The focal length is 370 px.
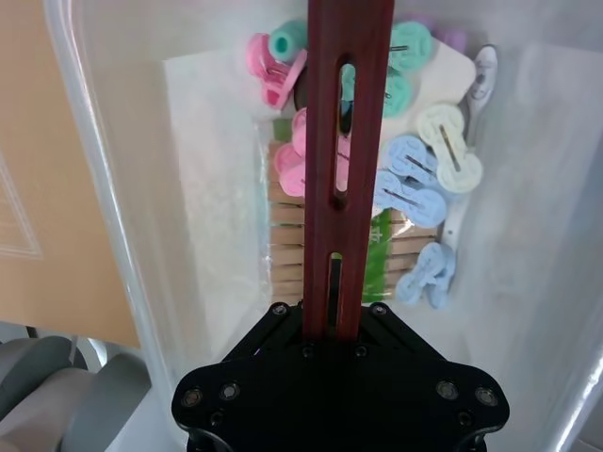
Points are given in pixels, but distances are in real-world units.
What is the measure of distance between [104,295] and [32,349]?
0.764 ft

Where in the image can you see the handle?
[343, 142]

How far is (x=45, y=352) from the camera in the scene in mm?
602

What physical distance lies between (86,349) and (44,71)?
1.798 feet

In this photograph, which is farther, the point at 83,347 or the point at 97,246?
the point at 83,347

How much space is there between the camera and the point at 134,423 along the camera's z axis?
0.527 m

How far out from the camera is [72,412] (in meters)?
0.533

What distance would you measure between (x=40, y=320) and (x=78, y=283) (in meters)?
0.123

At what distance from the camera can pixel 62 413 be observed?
53.3cm

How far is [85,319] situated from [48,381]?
0.609 feet

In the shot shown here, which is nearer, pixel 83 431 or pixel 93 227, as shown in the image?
pixel 93 227

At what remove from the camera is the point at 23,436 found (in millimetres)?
495

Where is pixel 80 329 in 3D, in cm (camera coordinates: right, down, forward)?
(-31.0, 14.5, 51.8)

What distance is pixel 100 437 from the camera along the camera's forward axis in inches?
19.95

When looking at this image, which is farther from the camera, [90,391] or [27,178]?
[90,391]

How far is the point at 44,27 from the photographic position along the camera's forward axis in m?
0.319

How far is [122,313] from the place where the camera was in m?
0.482

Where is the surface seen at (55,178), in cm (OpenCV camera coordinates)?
(-26.7, -5.3, 40.0)
